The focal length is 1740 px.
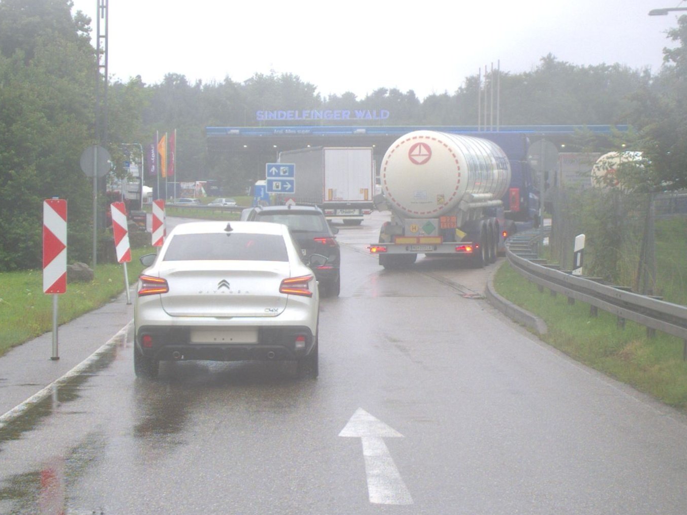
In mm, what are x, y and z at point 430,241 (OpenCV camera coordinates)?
(2011, -374, 40536)

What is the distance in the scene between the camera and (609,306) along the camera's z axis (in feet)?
76.5

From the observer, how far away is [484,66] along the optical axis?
133 ft

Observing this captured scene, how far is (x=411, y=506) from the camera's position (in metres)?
9.63

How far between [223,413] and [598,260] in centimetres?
908

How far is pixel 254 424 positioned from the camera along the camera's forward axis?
15.5m

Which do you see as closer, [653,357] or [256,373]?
[256,373]

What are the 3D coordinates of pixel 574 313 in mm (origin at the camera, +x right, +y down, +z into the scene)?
(3186, 763, 23992)

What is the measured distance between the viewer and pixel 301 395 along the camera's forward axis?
613 inches

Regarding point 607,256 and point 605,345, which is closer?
point 605,345

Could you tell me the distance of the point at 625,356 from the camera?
19341mm

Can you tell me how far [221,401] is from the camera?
50.8 ft

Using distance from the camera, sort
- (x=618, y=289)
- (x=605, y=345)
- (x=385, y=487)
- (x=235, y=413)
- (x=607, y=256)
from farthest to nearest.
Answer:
1. (x=607, y=256)
2. (x=618, y=289)
3. (x=605, y=345)
4. (x=235, y=413)
5. (x=385, y=487)

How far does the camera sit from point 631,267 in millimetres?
24311

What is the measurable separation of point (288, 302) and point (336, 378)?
84 centimetres

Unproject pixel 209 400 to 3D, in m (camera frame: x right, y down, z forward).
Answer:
(-1.19, 1.26, 15.41)

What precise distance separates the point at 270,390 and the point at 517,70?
25.8 meters

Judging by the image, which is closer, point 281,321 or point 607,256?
point 281,321

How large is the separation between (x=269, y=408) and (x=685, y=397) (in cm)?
370

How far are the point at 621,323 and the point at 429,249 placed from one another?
17.7 meters

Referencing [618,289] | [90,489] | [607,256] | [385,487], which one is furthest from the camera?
[607,256]

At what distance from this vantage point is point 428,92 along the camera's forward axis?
4064 cm

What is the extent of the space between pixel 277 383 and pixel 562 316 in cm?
876
